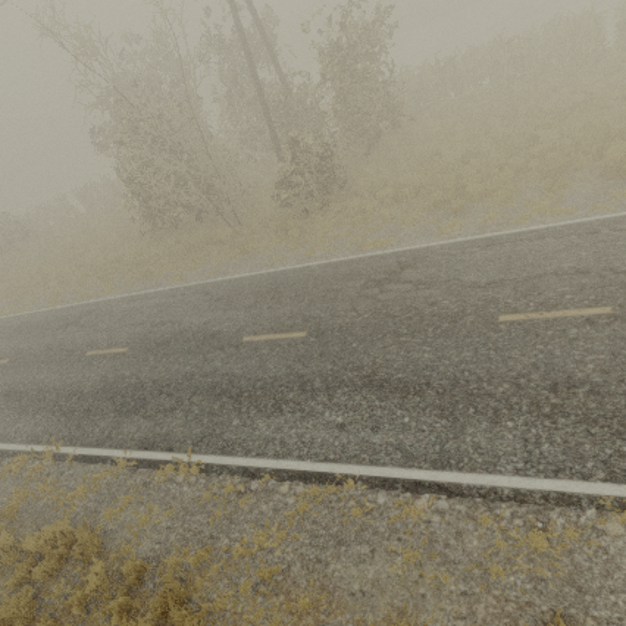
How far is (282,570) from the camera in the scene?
6.69 metres

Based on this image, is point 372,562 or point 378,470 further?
point 378,470

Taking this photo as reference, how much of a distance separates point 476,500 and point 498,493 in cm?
31

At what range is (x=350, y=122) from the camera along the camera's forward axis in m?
19.3

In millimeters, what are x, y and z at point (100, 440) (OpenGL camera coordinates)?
(-5023, -3002, -10409)

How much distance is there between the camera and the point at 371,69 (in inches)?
749

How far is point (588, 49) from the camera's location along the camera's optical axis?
20474 millimetres

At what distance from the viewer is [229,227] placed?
1940cm

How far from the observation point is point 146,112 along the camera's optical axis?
23.7m

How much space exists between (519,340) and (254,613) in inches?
251

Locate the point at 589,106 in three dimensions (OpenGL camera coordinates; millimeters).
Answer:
(9110, 6766, -17510)

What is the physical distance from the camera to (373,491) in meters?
7.35

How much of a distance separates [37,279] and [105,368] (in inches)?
527

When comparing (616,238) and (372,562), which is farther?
(616,238)

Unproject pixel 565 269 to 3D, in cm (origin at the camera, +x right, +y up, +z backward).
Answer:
(500, 81, -1015)

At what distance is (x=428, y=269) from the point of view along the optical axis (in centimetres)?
1186

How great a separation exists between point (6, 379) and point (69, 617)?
1012 centimetres

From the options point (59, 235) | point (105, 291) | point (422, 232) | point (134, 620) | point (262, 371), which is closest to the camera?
point (134, 620)

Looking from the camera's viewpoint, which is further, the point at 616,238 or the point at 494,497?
the point at 616,238

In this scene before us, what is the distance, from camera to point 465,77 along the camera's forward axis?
78.8 feet

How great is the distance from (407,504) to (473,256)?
264 inches

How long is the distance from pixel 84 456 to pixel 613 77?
20.8 meters

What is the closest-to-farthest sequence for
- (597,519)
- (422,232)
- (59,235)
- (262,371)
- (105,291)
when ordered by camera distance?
(597,519)
(262,371)
(422,232)
(105,291)
(59,235)
